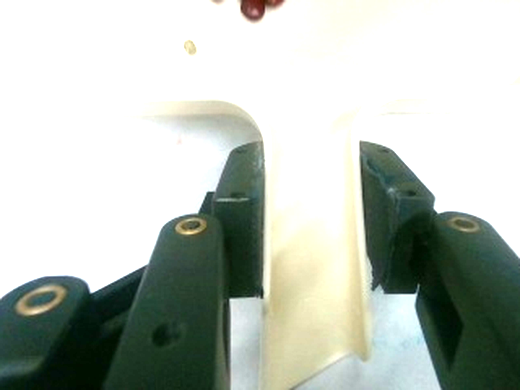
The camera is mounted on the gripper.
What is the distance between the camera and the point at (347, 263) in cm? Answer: 9.8 cm
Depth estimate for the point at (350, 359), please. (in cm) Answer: 9.6 cm
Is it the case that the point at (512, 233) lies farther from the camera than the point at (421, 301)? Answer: yes
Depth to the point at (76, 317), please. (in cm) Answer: 4.7 cm
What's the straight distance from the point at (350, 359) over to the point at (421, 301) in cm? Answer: 3.7 cm
